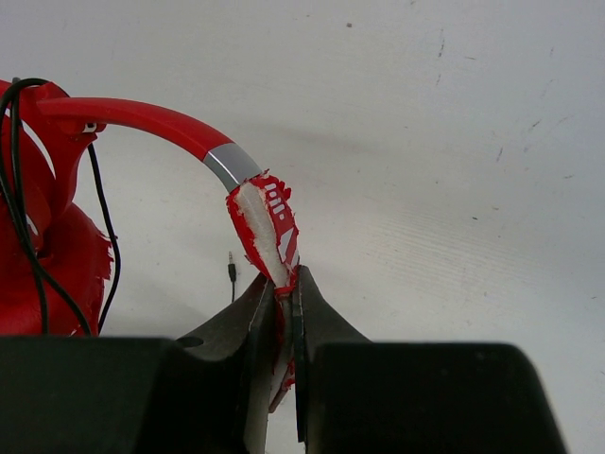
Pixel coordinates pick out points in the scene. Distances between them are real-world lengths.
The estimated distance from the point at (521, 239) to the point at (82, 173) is 55 cm.
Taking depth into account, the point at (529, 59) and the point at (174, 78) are 43 cm apart.
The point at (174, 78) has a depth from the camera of 50 cm.
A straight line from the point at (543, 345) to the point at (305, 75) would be 38 cm long.
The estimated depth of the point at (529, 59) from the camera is 38 cm.
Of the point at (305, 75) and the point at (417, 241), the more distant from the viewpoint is the point at (305, 75).
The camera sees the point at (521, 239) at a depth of 35 cm.
